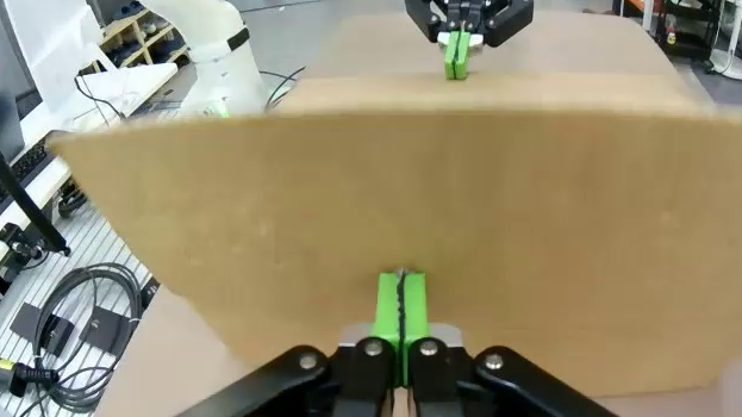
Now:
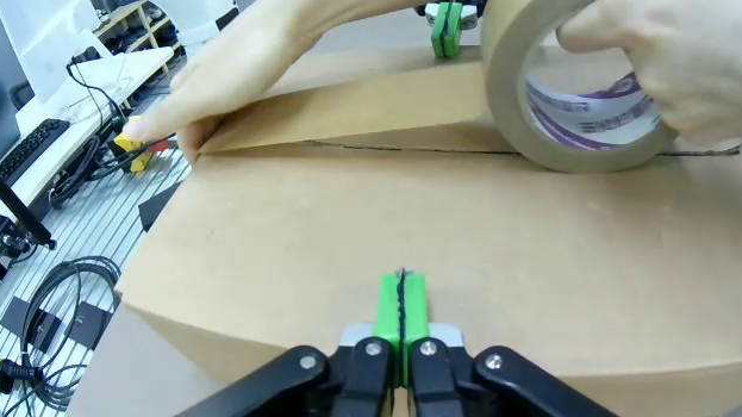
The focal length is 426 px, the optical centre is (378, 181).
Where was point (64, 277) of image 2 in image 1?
[78, 283]
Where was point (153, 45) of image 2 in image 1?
[147, 61]
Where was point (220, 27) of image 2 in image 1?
[233, 47]
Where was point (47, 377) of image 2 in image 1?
[61, 379]
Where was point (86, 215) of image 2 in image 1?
[95, 224]
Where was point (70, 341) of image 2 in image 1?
[86, 345]
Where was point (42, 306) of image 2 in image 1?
[54, 312]
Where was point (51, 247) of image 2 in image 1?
[66, 253]
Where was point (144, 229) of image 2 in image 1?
hidden
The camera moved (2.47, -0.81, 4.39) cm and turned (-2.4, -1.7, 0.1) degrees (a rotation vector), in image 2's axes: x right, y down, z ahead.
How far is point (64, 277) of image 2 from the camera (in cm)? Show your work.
Same point in image 1: (78, 283)
Lens distortion: too large to triangulate
Depth by eye ≈ 50.9 cm
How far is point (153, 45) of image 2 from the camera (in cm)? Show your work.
Same point in image 1: (147, 61)
Lens distortion: too large to triangulate
Depth by eye ≈ 265.2 cm
